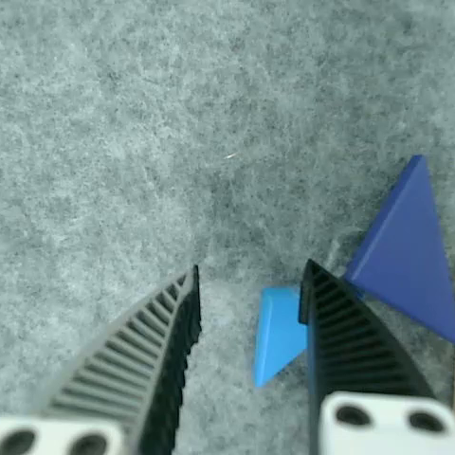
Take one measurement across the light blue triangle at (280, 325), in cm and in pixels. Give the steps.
Actual size ≈ 3.0 cm
Edge pixels: (280, 287), (280, 371)
Size in the image = 371 - 287 = 84 px
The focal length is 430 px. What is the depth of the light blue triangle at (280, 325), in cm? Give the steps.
Distance from the camera = focal length × actual size / size in the image = 430 × 3.0 / 84 = 15.4 cm
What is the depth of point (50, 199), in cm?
14.4
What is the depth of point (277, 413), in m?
0.158
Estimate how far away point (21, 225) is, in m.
0.144
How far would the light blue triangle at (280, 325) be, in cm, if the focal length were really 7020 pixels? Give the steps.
Distance from the camera = focal length × actual size / size in the image = 7020 × 3.0 / 84 = 250.7 cm
